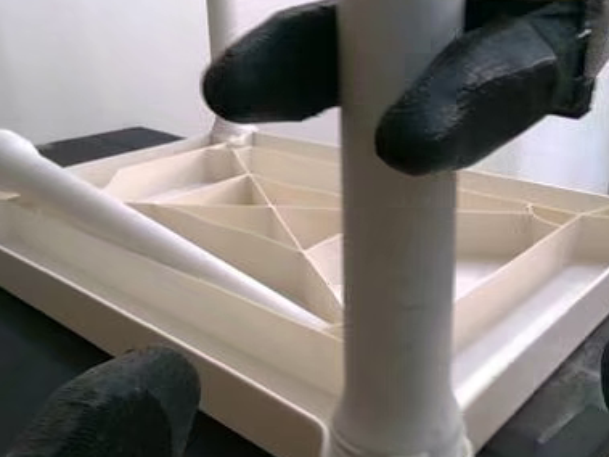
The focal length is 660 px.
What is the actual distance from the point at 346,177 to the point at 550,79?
2.30 inches

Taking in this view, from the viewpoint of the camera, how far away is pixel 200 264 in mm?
338

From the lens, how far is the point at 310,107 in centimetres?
17.9

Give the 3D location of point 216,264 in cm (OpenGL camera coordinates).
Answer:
(-4.4, -1.8, -33.3)

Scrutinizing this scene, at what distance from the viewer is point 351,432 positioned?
20.7 cm

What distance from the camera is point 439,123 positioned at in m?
0.134

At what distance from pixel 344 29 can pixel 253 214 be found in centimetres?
27.5

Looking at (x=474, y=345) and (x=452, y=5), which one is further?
(x=474, y=345)

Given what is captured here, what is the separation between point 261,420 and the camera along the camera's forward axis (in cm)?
25.1

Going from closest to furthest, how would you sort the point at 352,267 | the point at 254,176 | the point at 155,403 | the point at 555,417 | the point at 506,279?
1. the point at 155,403
2. the point at 352,267
3. the point at 555,417
4. the point at 506,279
5. the point at 254,176

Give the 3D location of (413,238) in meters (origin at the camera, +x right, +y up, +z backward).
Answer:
(0.030, -0.003, -0.177)

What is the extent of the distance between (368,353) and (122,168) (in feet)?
1.320

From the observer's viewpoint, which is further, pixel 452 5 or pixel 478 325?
pixel 478 325

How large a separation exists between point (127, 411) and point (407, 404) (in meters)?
0.133

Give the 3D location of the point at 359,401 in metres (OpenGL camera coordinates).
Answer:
(0.017, -0.054, -0.202)

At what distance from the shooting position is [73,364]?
1.088 ft

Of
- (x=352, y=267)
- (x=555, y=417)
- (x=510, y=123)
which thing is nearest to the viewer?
(x=510, y=123)

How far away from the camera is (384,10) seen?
0.162 m

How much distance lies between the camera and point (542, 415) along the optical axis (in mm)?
289

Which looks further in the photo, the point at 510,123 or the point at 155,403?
the point at 510,123

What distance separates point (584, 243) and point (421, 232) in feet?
0.958

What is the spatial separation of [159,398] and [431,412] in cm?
13.2

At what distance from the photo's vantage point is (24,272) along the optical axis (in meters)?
0.384
